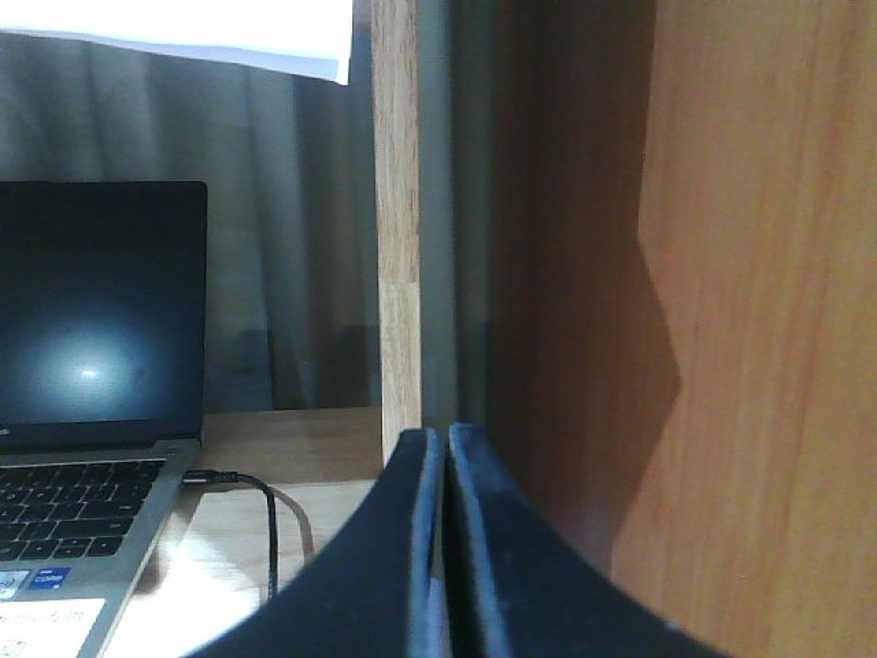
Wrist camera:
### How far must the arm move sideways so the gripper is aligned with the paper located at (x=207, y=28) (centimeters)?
left by 6.6 centimeters

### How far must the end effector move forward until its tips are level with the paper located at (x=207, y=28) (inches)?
4.5 inches

